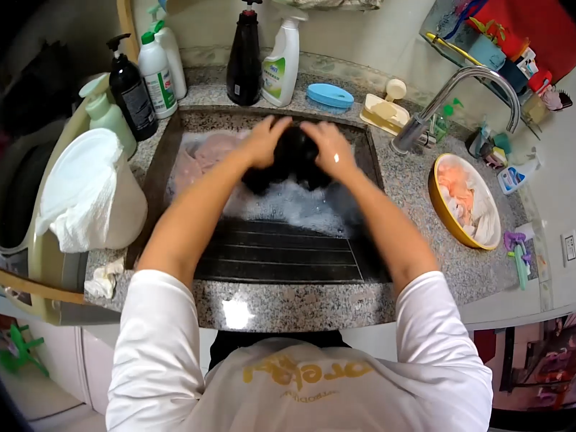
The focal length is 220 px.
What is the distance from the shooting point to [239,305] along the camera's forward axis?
1.039 feet

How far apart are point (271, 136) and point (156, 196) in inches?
11.50

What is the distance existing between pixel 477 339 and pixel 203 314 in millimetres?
1963

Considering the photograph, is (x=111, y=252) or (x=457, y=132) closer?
(x=111, y=252)

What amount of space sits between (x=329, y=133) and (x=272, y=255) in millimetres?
262

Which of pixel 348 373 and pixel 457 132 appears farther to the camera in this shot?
pixel 457 132

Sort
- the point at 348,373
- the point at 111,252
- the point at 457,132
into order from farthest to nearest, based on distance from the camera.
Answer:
the point at 457,132
the point at 111,252
the point at 348,373

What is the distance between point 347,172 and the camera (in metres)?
0.378

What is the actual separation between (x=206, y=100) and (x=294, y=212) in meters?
0.354

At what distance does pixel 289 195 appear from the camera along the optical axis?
0.523m

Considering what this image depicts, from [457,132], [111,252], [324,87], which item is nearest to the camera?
[111,252]

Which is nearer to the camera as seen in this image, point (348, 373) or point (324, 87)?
point (348, 373)

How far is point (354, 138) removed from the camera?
0.589 metres

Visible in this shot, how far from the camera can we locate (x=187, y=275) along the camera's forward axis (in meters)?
0.232

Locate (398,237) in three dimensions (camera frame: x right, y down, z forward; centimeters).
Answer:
(16.0, 3.0, 29.1)

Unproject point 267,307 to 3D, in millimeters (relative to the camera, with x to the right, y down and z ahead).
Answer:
(-33, 141, 322)

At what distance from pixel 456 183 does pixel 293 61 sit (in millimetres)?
522

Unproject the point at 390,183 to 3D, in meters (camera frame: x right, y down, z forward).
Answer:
(0.228, -0.073, 0.453)

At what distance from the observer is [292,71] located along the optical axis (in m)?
0.399

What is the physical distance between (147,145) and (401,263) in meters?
0.534

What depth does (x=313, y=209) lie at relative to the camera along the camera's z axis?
1.684 ft

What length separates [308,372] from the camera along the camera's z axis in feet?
0.759

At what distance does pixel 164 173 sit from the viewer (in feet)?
1.565
